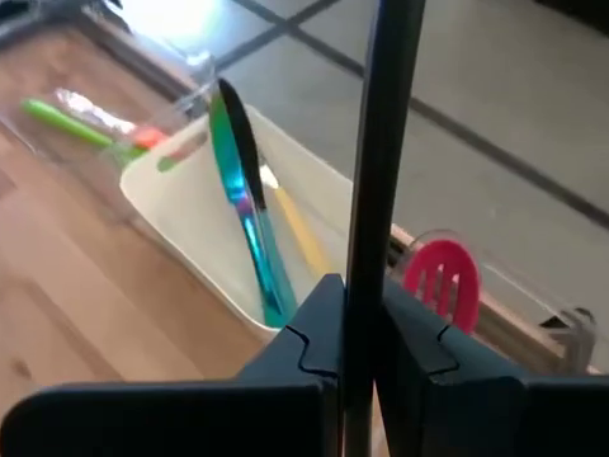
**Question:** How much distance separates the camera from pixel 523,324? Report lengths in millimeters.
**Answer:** 351 millimeters from the camera.

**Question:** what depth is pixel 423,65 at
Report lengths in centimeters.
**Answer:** Its depth is about 186.2 centimeters.

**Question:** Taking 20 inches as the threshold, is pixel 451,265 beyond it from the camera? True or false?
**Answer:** False.

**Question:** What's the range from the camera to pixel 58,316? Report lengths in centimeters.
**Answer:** 36.2 centimeters or so.

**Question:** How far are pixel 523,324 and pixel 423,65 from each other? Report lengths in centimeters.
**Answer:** Close to 176.1 centimeters.

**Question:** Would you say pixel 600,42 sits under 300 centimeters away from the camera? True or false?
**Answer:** True.

